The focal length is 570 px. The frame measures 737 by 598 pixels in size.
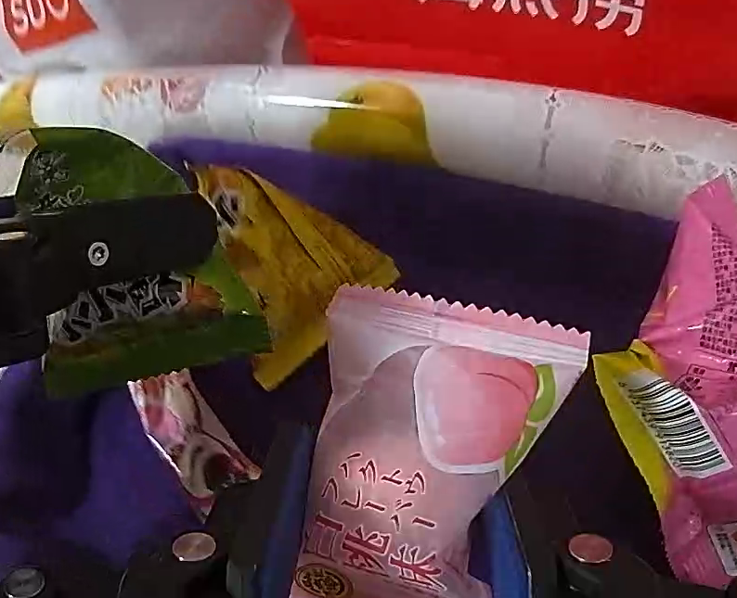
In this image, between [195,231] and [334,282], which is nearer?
[195,231]

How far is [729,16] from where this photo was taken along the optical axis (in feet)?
0.523

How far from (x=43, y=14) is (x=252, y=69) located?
0.146 metres

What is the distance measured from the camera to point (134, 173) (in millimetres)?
133

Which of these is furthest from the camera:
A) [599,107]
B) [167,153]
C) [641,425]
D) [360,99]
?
[167,153]

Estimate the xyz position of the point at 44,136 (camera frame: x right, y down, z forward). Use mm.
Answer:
(-77, -38, 116)

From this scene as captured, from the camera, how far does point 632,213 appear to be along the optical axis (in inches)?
7.48

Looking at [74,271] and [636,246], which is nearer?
[74,271]

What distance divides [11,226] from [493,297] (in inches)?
6.86

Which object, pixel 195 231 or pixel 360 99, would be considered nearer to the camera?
pixel 195 231

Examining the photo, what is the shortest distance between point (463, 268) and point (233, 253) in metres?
0.090

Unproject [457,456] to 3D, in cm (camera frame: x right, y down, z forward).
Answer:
(1.5, 2.7, 9.6)

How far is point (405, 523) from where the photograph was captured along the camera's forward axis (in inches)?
3.87

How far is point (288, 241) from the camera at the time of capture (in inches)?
8.08

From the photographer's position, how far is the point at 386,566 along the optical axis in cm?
10.0

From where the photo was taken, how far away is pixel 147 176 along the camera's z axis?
13.6cm

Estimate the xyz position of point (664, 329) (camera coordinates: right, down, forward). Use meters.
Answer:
(0.086, 0.009, 0.151)

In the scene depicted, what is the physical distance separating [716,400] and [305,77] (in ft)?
0.624

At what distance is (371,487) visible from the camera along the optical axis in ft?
0.336

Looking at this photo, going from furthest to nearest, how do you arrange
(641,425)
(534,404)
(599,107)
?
(599,107)
(641,425)
(534,404)

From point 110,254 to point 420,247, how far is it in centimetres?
14.0

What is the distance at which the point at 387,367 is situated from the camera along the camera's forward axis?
0.356 feet

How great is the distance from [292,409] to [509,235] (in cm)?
10.5
